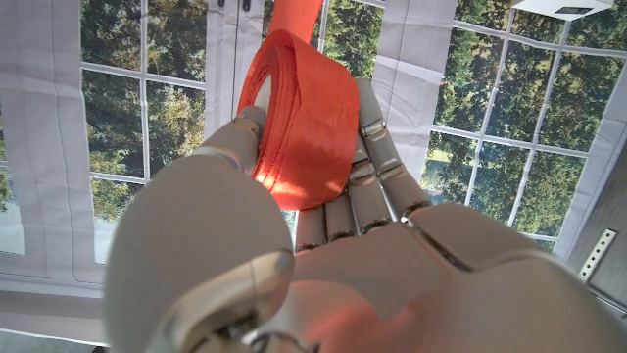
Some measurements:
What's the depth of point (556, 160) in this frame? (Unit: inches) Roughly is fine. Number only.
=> 20
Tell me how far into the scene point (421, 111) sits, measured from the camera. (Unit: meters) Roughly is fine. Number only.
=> 0.48
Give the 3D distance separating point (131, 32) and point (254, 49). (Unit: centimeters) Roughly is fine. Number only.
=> 23
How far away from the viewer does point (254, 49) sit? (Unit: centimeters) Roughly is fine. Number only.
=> 42
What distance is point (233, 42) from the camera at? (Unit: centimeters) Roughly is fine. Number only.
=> 42
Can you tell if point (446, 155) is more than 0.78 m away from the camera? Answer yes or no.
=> no
